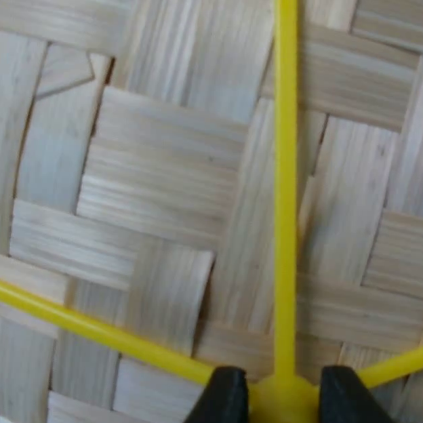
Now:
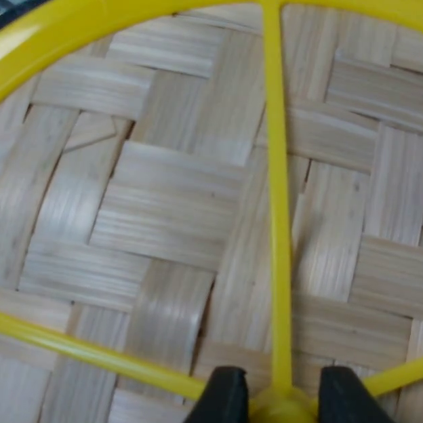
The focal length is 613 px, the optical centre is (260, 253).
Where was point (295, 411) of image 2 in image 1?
moved
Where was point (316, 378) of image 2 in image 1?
moved
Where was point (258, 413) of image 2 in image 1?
on the gripper
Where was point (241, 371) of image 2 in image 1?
on the gripper
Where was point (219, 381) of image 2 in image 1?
on the gripper
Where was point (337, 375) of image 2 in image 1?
on the gripper
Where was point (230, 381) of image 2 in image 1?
on the gripper
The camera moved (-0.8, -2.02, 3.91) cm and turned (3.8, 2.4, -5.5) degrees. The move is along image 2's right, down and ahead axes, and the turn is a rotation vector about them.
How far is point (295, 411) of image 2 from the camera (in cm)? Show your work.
Same point in image 1: it moved, so can't triangulate
Depth ≈ 11.1 cm
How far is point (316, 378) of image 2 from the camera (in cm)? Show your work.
Same point in image 1: it moved, so can't triangulate
Depth ≈ 12.4 cm
